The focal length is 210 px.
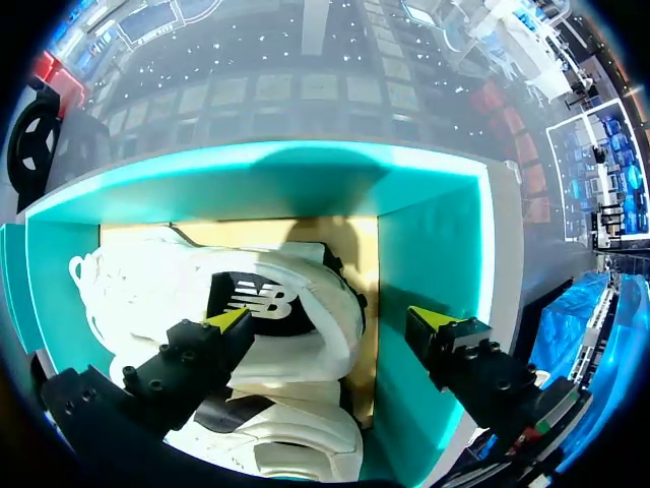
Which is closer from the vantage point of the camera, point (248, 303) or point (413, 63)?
point (248, 303)

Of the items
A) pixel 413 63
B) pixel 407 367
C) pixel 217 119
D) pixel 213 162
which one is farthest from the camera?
pixel 413 63

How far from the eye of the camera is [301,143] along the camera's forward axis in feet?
0.211

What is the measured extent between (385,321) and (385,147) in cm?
16.3

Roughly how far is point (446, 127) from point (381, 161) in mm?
247

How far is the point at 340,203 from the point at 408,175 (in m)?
0.065

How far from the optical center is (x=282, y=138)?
20.1 centimetres

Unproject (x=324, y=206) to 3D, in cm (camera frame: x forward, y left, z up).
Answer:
(14.6, 0.4, 1.9)

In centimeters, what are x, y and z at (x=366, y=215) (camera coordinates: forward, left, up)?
(19.3, -3.3, 1.8)

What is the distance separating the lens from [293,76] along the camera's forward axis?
207mm

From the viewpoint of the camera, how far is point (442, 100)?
236 mm

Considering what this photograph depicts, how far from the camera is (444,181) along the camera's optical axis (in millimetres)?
82

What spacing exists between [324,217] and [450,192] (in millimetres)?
122

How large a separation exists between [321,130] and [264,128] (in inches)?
2.39

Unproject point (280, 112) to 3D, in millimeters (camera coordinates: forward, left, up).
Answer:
(205, 53, 133)

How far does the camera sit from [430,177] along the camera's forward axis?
0.255 ft

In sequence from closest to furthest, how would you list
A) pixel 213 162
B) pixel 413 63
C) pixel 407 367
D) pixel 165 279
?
pixel 213 162 < pixel 407 367 < pixel 165 279 < pixel 413 63

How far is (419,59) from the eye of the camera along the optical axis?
236 mm

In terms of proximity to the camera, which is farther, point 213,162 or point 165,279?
point 165,279

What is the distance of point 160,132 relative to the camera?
7.21 inches

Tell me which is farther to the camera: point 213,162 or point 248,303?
point 248,303

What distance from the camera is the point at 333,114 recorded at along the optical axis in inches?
8.36
